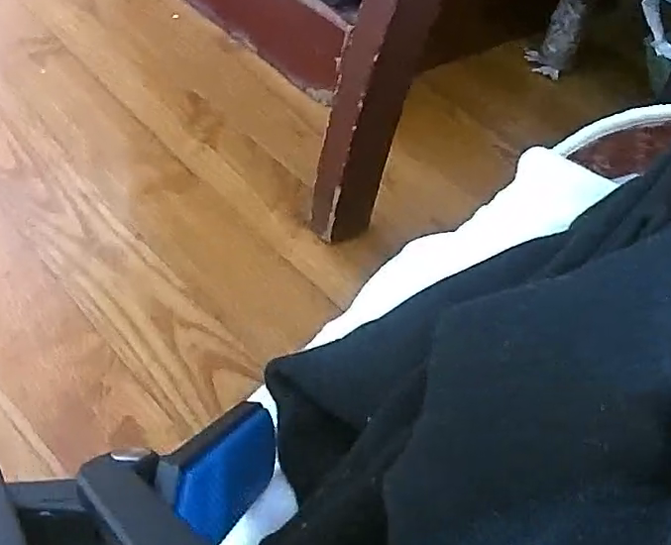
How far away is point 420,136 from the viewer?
62.6cm

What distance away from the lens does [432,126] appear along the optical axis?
0.641 metres

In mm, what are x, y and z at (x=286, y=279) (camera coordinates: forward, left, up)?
(489, 32, -5)

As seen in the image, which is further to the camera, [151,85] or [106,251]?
[151,85]

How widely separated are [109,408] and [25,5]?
44.5 cm

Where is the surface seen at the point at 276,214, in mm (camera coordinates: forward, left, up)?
(528, 43, 41)

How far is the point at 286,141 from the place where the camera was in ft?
1.923

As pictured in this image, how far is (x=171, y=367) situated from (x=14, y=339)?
3.82 inches

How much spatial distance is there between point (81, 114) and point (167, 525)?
0.524 metres

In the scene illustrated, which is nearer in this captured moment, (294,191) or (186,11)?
(294,191)

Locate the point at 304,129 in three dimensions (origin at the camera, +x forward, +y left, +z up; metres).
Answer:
(0.601, 0.027, 0.116)

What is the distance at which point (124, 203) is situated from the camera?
0.502 meters

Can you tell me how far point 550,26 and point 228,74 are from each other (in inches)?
13.50

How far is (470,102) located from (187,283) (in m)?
0.353

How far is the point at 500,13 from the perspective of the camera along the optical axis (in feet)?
2.271

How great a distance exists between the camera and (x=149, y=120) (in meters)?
0.566

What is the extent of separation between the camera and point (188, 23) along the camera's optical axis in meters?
0.675

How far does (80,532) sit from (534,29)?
0.768 m

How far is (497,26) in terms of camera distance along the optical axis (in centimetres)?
70.3

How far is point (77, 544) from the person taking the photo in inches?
3.65

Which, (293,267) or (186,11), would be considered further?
(186,11)
